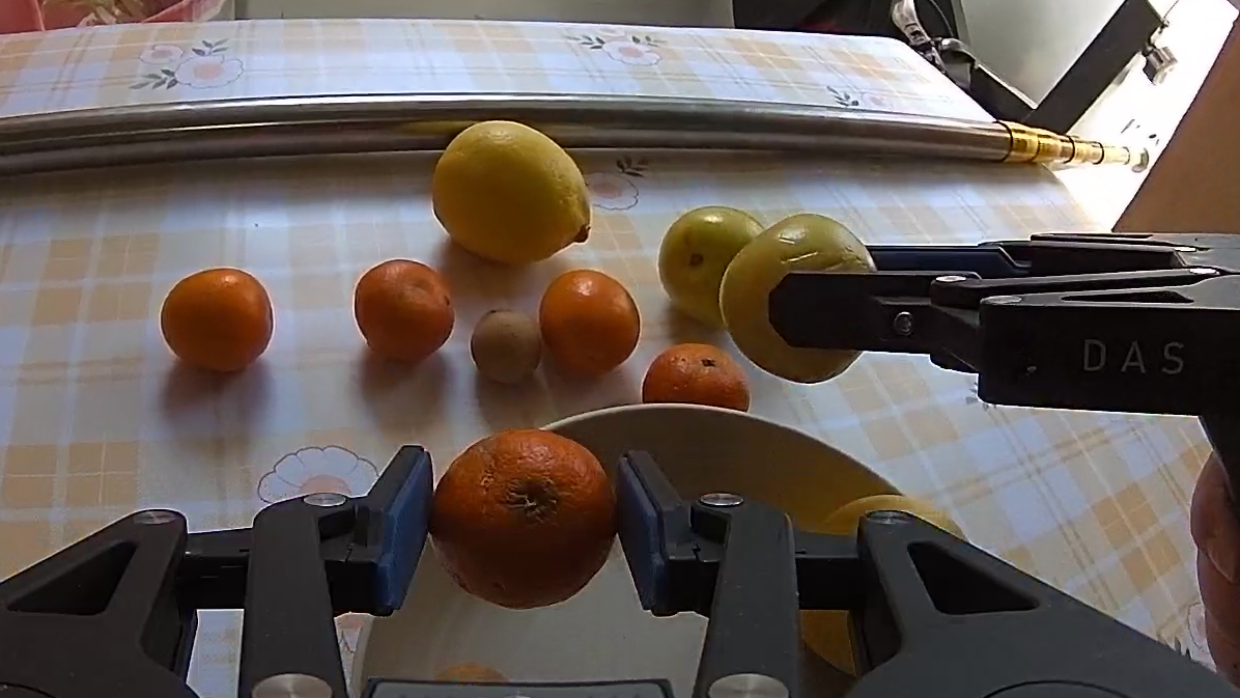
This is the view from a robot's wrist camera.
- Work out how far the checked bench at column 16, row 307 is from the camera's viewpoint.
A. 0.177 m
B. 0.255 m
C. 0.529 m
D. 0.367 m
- B
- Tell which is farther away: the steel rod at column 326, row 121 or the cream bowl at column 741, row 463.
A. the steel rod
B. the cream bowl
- A
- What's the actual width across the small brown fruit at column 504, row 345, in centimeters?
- 2.4 cm
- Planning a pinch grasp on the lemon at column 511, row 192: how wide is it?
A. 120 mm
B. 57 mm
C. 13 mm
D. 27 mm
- B
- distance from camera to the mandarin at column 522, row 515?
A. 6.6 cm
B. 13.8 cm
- B
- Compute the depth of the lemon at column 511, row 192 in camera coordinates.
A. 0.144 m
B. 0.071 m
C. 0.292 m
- C
